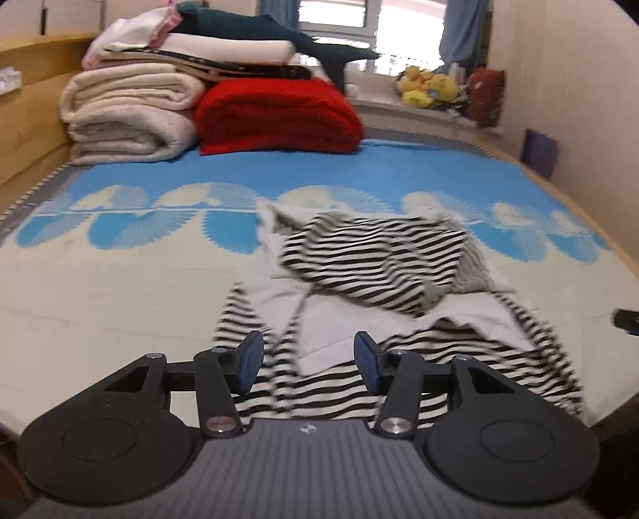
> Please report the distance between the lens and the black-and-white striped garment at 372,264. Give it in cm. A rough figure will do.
Looks like 45 cm.
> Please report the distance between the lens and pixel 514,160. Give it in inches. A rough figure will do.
Depth: 45 in.
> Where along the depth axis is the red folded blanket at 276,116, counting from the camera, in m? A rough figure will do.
0.86 m from the camera.
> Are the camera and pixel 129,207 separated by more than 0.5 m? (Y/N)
Y
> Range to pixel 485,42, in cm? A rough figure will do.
Approximately 134 cm.
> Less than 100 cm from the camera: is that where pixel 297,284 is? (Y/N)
Y
